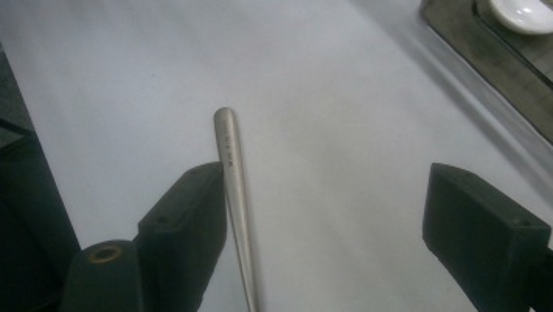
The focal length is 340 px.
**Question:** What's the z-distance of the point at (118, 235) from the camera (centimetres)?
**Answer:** Close to 19.2 centimetres.

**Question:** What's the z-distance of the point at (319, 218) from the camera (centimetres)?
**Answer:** Close to 18.0 centimetres.

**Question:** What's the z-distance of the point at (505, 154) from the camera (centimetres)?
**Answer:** Close to 17.5 centimetres.

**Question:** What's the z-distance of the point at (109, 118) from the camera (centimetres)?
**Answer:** Close to 21.6 centimetres.

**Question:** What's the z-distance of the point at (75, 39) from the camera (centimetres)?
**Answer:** Close to 23.9 centimetres.

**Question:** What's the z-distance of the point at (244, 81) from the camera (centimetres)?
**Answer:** Close to 21.1 centimetres.

